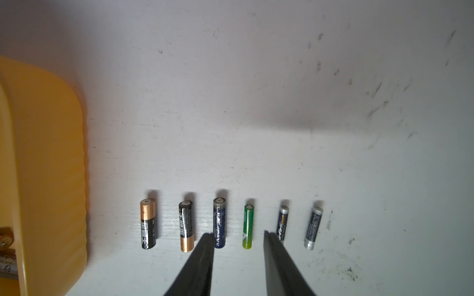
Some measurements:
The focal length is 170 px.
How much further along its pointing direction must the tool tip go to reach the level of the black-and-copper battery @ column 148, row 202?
6.6 centimetres
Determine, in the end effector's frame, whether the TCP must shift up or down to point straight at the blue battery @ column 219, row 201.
down
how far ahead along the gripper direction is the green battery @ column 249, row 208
6.4 centimetres
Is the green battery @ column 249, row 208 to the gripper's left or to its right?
right
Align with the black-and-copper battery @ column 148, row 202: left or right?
left
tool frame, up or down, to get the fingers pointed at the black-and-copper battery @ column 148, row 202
down
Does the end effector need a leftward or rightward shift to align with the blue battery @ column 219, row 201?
left
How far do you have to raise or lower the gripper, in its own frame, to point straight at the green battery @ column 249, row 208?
4.1 centimetres down
